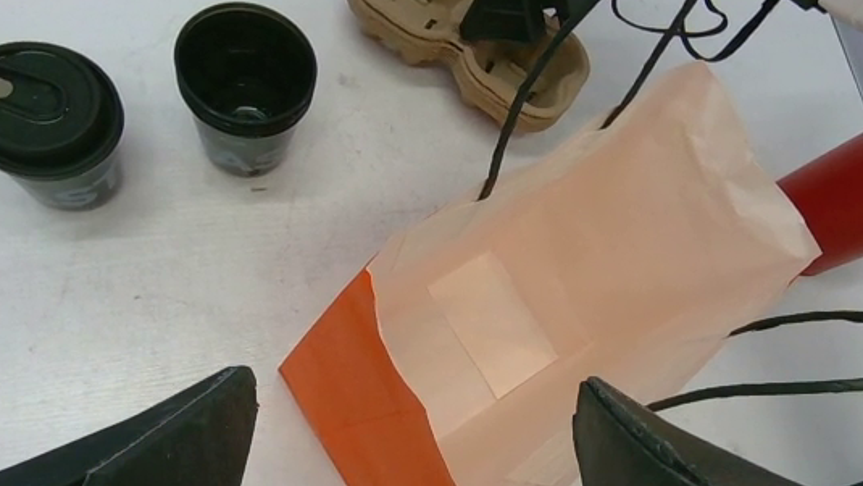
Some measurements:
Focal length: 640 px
**Would rotating the camera to the right push the round black plastic lid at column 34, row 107 further from the centre of view?**
yes

**For a person standing where the camera is and facing the same way, which hand, left or right, is nearer to the round black plastic lid?**
left

